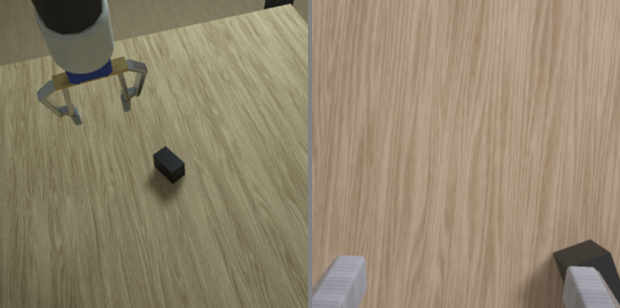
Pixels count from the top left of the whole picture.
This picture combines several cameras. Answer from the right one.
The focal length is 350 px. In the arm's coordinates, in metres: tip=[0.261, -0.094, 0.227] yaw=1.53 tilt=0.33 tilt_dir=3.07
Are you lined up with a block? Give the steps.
Block: at (595, 259)
Spot straight below the gripper: (465, 212)
Offset right in the picture ≈ 0.079 m
Offset up in the picture ≈ -0.019 m
Picture right, in the arm's axes = (cos(yaw), sin(yaw)) = (cos(1.53), sin(1.53)) = (0.041, 0.999)
Picture up, in the arm's axes = (-sin(yaw), cos(yaw)) = (-0.999, 0.041)
Move = offset right * picture right + offset up * picture up = 0.079 * (0.041, 0.999) + (-0.019) * (-0.999, 0.041) = (0.022, 0.078) m
New position = tip + move = (0.261, -0.094) + (0.022, 0.078) = (0.283, -0.016) m
Length of the move = sqrt(0.022^2 + 0.078^2) = 0.081 m
Lined up (within 0.02 m)? 0.081 >= 0.02, so no
